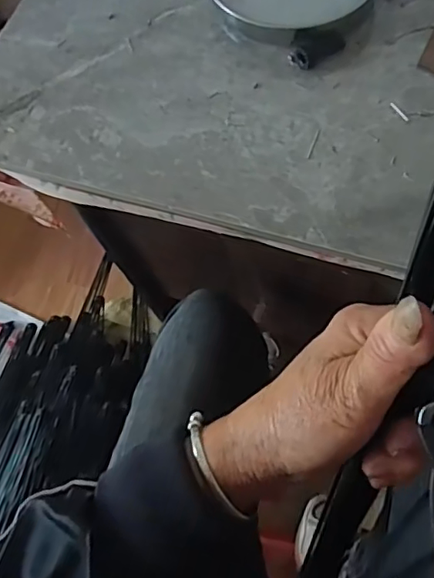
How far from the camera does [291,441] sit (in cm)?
25.5

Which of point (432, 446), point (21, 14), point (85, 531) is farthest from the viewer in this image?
point (21, 14)

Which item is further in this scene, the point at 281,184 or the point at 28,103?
the point at 28,103

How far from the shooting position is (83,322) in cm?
107.1

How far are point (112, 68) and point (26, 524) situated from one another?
310 mm

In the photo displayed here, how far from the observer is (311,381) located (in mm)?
253

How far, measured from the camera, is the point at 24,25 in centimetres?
44.8

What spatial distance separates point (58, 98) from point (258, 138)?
0.508 ft

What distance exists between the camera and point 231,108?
402mm

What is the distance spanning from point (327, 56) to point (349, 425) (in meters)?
0.289

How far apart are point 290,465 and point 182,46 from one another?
32.1cm

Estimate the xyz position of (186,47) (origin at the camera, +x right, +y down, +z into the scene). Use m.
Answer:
(-0.023, -0.190, 0.424)

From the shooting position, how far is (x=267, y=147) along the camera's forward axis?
0.387 metres

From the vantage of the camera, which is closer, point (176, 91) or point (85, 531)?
point (85, 531)

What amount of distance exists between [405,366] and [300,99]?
24.2cm

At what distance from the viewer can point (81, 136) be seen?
40.5cm

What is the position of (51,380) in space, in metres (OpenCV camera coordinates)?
(-0.272, 0.148, 0.985)

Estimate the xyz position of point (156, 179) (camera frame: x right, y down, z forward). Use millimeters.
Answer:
(-41, -76, 386)

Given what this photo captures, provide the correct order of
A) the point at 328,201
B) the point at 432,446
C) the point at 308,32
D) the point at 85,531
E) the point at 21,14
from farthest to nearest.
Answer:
1. the point at 21,14
2. the point at 308,32
3. the point at 328,201
4. the point at 85,531
5. the point at 432,446

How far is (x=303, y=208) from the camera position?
36.9cm

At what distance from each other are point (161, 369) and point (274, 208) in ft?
0.828

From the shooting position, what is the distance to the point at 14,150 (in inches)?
16.06

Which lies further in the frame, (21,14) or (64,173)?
(21,14)
